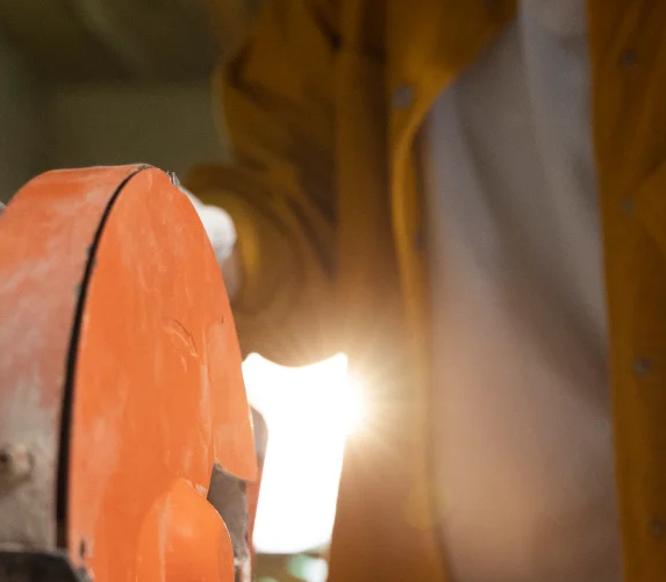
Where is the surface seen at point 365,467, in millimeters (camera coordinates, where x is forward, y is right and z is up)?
(1307, 36, -195)

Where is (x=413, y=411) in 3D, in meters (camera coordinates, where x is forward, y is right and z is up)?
(1.25, 0.08, -0.13)

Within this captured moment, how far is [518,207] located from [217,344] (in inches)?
26.1

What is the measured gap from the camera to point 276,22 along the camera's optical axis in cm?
143

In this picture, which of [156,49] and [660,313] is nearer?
[660,313]

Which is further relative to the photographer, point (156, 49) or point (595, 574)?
point (156, 49)

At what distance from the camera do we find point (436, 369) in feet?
4.19

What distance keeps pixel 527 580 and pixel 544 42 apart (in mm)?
554

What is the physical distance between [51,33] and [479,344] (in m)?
3.87

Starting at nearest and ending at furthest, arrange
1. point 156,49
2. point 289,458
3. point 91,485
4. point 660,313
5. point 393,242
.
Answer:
point 91,485, point 660,313, point 393,242, point 289,458, point 156,49

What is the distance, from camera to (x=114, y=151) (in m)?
5.06

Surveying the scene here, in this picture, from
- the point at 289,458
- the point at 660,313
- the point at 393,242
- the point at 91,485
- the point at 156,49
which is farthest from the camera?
the point at 156,49

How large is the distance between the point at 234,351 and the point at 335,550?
2.09 ft

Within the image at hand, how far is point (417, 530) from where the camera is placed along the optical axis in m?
1.23

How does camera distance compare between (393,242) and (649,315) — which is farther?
(393,242)

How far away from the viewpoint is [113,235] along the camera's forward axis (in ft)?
1.74

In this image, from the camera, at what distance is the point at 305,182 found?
1.40 meters

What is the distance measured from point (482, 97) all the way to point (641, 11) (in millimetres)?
211

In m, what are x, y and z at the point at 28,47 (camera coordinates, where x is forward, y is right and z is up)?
(4.84, -1.23, 0.98)

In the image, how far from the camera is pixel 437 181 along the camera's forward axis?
4.24 feet

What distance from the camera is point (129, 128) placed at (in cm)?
509

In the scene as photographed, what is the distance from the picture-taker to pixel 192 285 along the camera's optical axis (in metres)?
0.63

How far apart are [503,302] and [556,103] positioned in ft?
0.69
